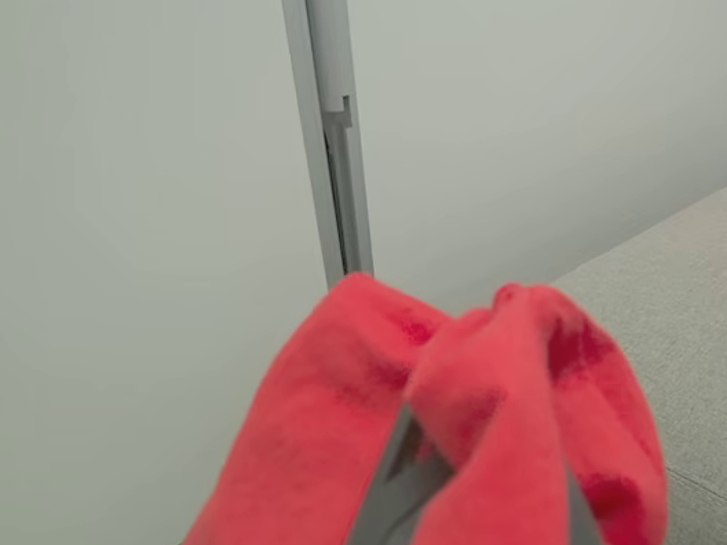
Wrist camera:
estimated 3D distance, the spot at pixel (691, 318) to the spot at pixel (90, 475): 57.4 cm
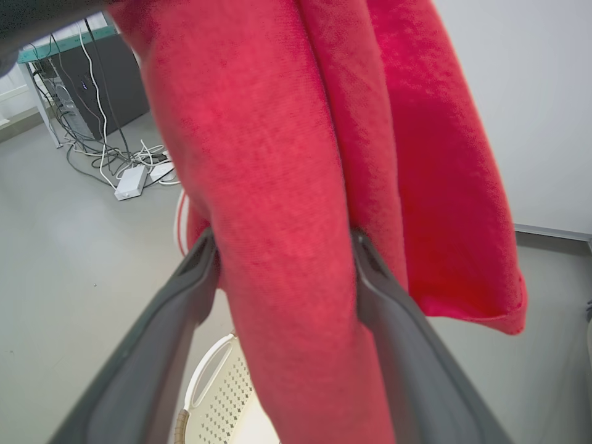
estimated 3D distance, the spot at pixel (553, 275) to the spot at pixel (155, 263): 97.0 cm
